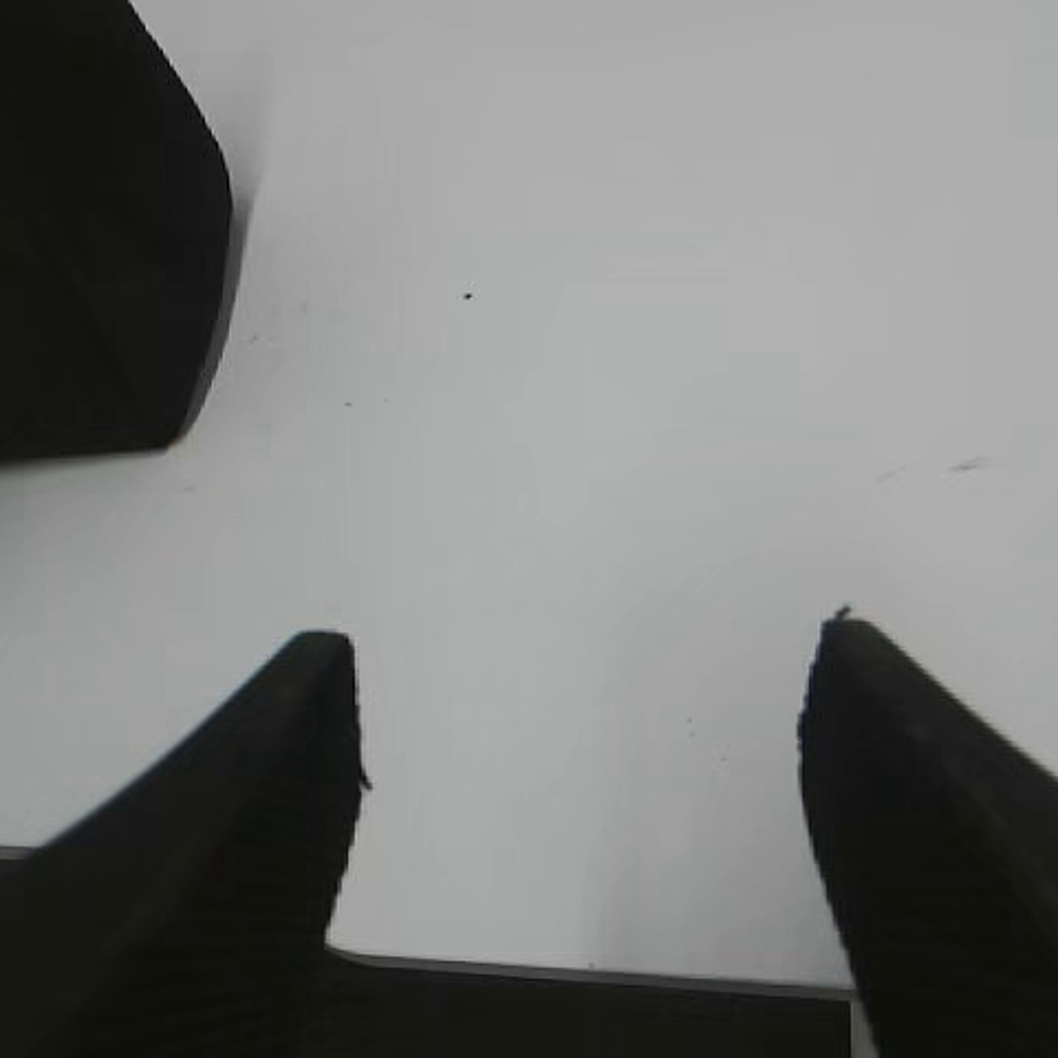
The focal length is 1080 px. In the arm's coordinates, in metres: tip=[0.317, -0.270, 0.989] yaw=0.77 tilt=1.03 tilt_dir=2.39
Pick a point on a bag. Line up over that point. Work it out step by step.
Bag: pixel (38, 221)
Going straight down, the gripper lands at: (639, 1025)
Error right in the image: about -0.180 m
Error up in the image: about 0.224 m
Image right, in the arm's axes = (cos(yaw), sin(yaw)) = (cos(0.77), sin(0.77)) = (0.718, 0.696)
Image up, in the arm's axes = (-sin(yaw), cos(yaw)) = (-0.696, 0.718)
Move = error right * image right + error up * image up = -0.180 * (0.718, 0.696) + 0.224 * (-0.696, 0.718) = (-0.285, 0.036) m
New position = tip + move = (0.317, -0.270) + (-0.285, 0.036) = (0.032, -0.234) m
Distance to move = sqrt((-0.285)^2 + 0.036^2) = 0.287 m
Already lined up (within 0.02 m)? 0.287 >= 0.02, so no
